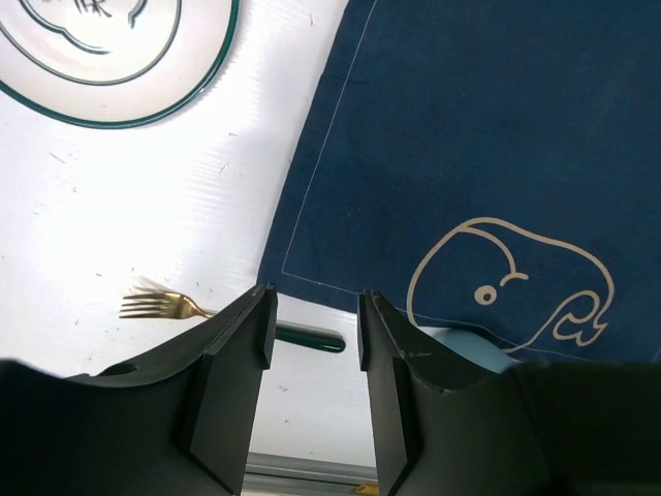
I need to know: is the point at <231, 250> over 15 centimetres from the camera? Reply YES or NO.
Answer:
YES
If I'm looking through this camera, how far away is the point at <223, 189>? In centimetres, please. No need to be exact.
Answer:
31
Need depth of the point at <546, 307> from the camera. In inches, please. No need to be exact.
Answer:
15
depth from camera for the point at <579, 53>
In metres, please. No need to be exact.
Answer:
0.31
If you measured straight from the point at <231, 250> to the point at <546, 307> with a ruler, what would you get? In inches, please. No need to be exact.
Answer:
12
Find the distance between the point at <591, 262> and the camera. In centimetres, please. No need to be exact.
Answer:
38
